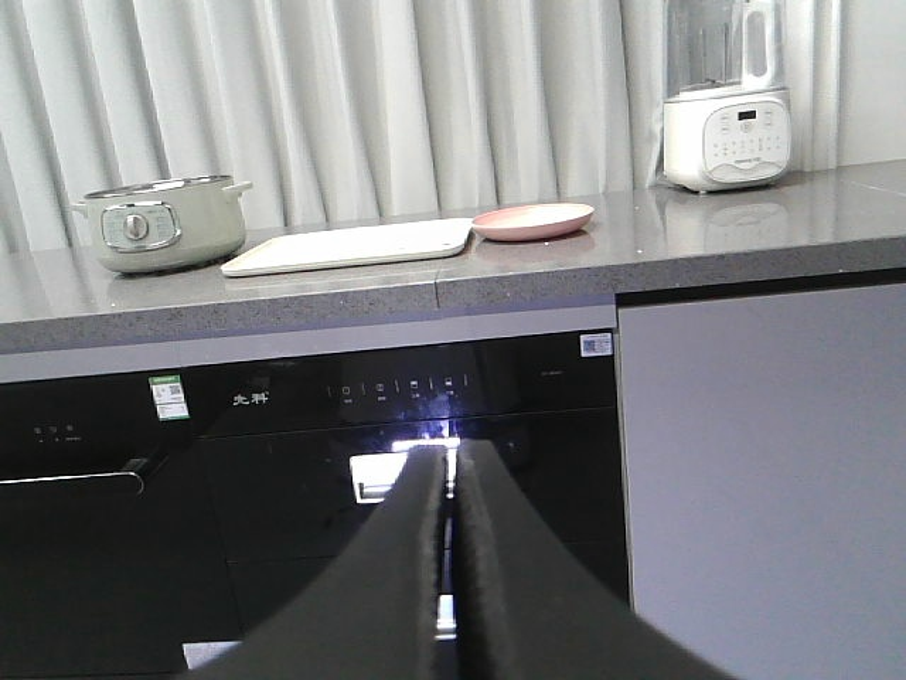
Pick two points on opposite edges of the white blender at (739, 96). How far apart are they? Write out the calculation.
Actual size ≈ 23.6 cm
Edges: (666, 96), (787, 96)
Size in the image = 787 - 666 = 121 px
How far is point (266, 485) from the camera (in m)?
1.020
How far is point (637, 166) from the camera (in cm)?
146.5
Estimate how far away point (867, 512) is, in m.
0.958
